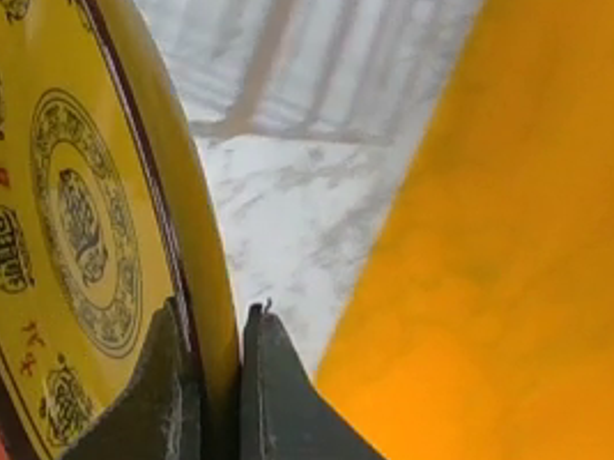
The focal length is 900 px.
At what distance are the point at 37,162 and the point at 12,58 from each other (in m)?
0.02

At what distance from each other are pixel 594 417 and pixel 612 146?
9.4 centimetres

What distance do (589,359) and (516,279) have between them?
0.04 meters

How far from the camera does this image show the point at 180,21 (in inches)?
20.43

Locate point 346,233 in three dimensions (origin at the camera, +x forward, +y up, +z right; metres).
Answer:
(0.408, -0.001, 0.017)

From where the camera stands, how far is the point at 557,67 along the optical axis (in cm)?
34.2

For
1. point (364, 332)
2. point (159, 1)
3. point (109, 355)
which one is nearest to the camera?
point (109, 355)

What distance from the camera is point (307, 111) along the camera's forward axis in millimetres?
435

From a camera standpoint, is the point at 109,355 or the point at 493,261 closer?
the point at 109,355

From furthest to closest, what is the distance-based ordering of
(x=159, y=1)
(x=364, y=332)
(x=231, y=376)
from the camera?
1. (x=159, y=1)
2. (x=364, y=332)
3. (x=231, y=376)

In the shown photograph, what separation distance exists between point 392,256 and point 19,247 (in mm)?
203

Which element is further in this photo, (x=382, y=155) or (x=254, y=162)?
(x=254, y=162)

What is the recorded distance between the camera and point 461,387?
354 millimetres

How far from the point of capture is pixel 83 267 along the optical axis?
0.19 meters

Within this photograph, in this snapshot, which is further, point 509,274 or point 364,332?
point 364,332

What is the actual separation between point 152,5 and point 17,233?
35.6 cm

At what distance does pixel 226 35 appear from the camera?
1.594 feet

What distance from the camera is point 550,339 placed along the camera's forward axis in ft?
1.08

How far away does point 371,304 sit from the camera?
1.280 ft

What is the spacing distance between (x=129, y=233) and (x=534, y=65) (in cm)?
22.7

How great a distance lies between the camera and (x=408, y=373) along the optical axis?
1.219 feet

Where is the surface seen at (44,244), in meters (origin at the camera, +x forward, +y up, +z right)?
(0.205, -0.003, -0.061)

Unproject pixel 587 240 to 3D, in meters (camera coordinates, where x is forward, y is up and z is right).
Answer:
(0.325, -0.003, 0.098)
